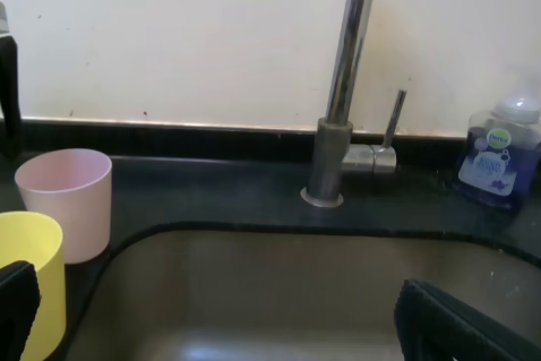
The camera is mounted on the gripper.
1. If this shot were displayed unmirrored, unlike a selfie preview, is the soap bottle at pixel (511, 138) on the left or right of the faucet?
right
2. Approaching the soap bottle at pixel (511, 138) to sweep it apart from the pink cup: come at it from the right or left, in camera terms?
left
3. Reading the image from its right edge, does the pink cup come later than the faucet?
yes
